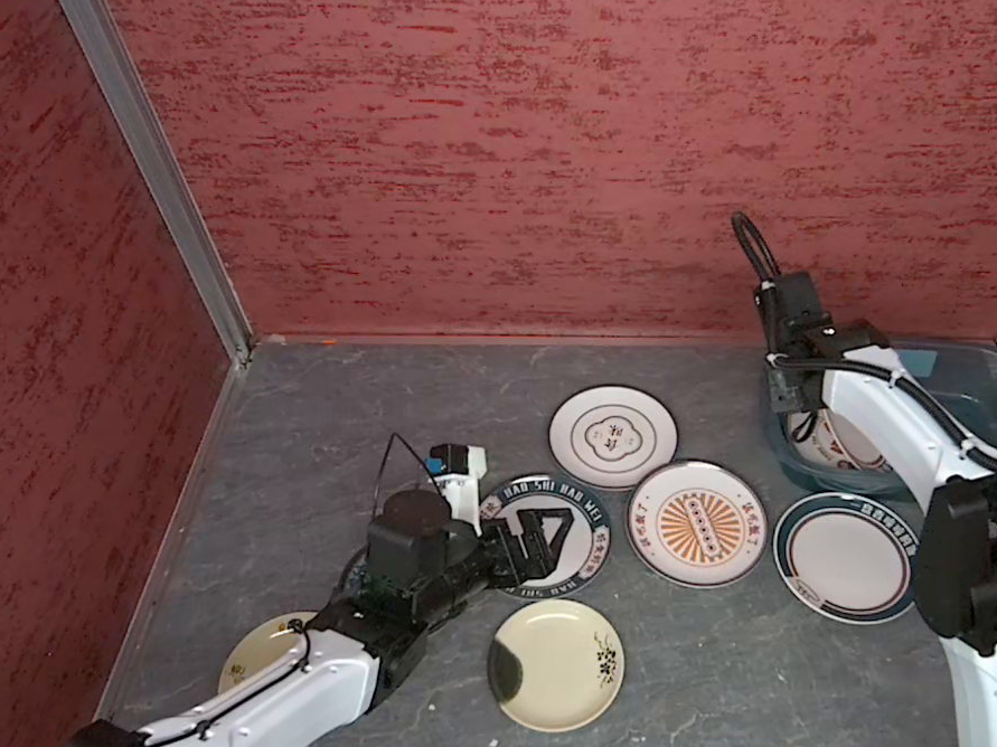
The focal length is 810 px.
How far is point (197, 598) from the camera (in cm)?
96.7
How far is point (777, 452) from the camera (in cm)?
103.3
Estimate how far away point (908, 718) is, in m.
0.89
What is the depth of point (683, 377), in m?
1.22
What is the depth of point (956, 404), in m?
1.17
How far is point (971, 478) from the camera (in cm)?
60.2
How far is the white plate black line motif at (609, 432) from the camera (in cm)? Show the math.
Actual size ~ 16.7 cm
Edges: (569, 391), (649, 472)
Size in pixels = sqrt((649 - 569)**2 + (472 - 391)**2) = 114 px
Distance from the camera = focal length * actual size / size in pixels = 810 * 16.7 / 114 = 118.7 cm
